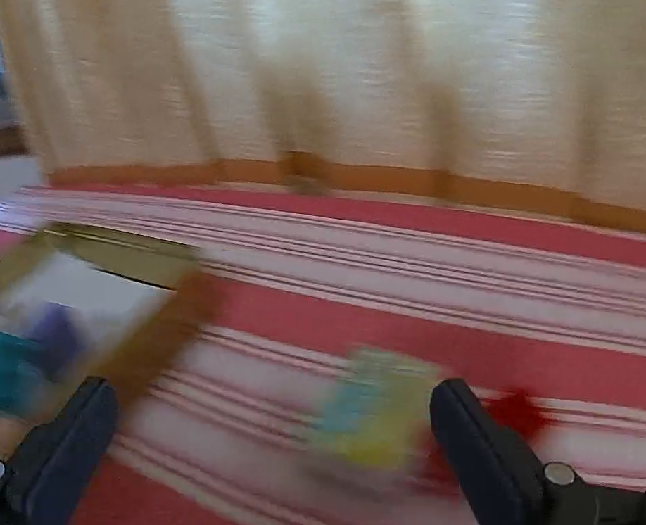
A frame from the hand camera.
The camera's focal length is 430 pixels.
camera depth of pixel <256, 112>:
43.0 cm
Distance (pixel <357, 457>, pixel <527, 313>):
18.0 cm
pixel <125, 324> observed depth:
29.2 cm
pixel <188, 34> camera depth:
38.2 cm
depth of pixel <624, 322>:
27.0 cm
